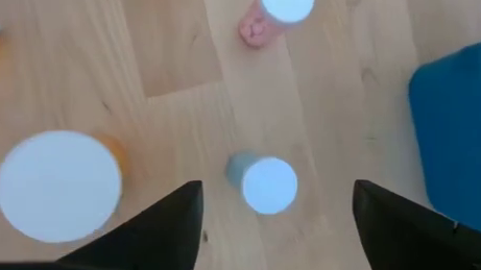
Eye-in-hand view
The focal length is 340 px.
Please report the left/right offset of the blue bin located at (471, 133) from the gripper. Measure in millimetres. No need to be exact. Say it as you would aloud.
Right: one hundred twelve millimetres

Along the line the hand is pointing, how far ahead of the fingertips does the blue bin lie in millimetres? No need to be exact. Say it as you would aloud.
Seventy-six millimetres

